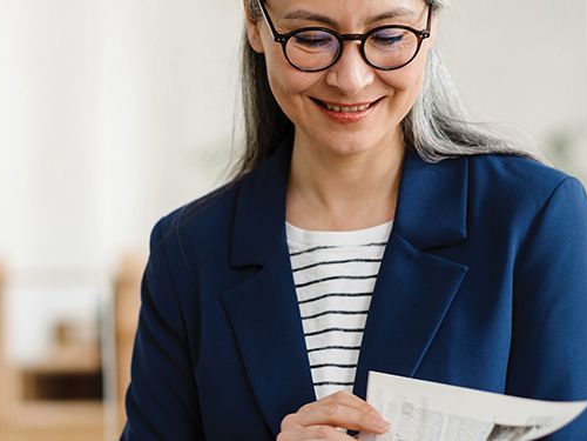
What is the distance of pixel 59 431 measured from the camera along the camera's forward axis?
4255 mm

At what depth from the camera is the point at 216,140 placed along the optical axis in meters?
4.31

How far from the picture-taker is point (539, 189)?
1064 millimetres

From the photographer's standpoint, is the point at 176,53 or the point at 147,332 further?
the point at 176,53

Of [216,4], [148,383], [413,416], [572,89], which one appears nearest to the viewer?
[413,416]

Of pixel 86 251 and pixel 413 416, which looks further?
pixel 86 251

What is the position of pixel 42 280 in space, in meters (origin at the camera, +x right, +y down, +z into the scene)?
(-0.91, 0.22, 4.75)

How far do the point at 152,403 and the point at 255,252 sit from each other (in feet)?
0.58

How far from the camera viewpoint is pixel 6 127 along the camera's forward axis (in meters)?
4.87

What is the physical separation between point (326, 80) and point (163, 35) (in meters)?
3.42

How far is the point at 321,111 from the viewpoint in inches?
41.0

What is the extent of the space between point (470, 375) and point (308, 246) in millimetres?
177

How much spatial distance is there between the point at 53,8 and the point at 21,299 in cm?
107

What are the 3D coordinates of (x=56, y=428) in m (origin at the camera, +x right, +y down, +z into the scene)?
(-0.77, 0.68, 4.26)

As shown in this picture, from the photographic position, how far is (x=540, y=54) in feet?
10.9

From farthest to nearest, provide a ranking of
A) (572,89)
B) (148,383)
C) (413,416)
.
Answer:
(572,89)
(148,383)
(413,416)

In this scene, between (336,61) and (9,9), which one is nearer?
(336,61)

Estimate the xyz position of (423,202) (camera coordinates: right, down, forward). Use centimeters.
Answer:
(10, -1, 109)

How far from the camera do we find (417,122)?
3.69 ft

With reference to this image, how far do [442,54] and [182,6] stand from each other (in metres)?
3.25

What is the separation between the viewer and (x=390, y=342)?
1.05m

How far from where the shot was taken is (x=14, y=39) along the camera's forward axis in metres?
4.88

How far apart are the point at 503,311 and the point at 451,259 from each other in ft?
0.20
